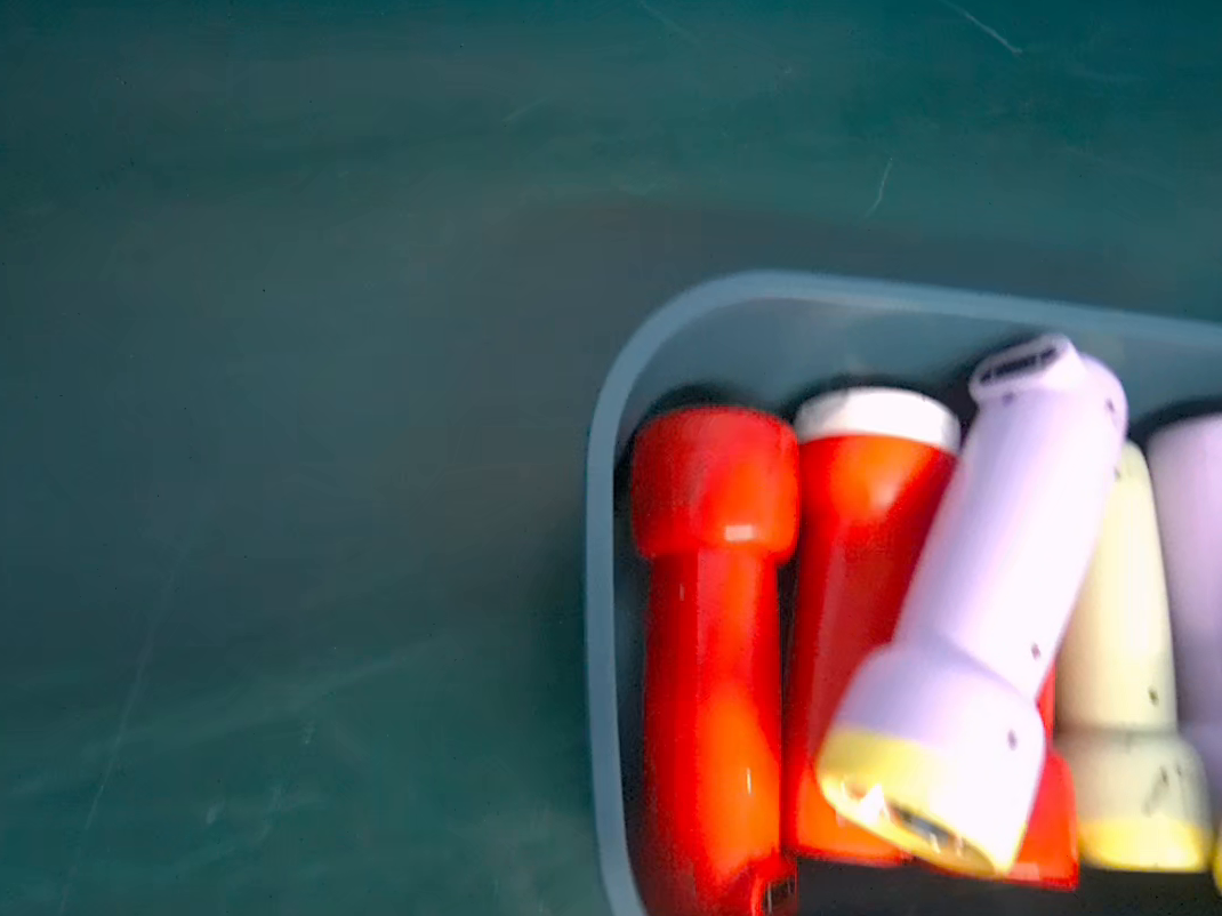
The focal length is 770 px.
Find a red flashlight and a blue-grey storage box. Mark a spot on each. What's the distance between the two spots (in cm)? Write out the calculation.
Red flashlight: pixel (713, 458), depth ≈ 18.7 cm
Blue-grey storage box: pixel (796, 335), depth ≈ 18.6 cm
Gap across the image ≈ 3.4 cm
Depth gap = 18.7 − 18.6 = 0.1 cm
Distance = √(gap across the image² + depth gap²) = √(3.4² + 0.1²) = 3.4 cm
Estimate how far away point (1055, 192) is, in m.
0.292
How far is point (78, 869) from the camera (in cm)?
17.6
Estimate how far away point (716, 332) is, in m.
0.178
